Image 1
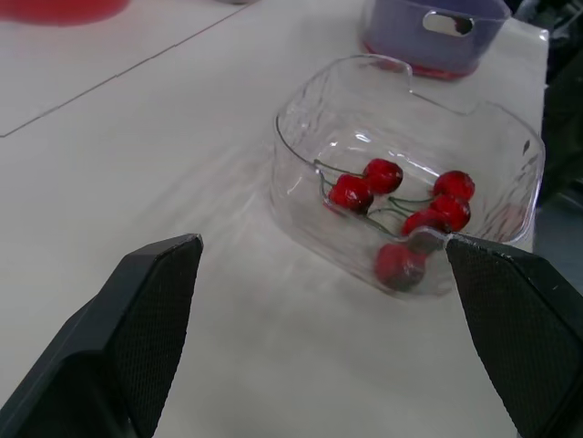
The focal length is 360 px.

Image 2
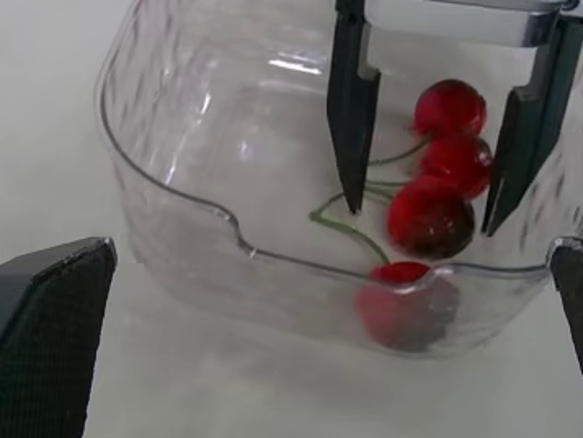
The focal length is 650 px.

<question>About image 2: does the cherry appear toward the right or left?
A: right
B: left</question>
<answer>A</answer>
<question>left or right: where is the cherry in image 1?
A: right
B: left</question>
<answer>A</answer>
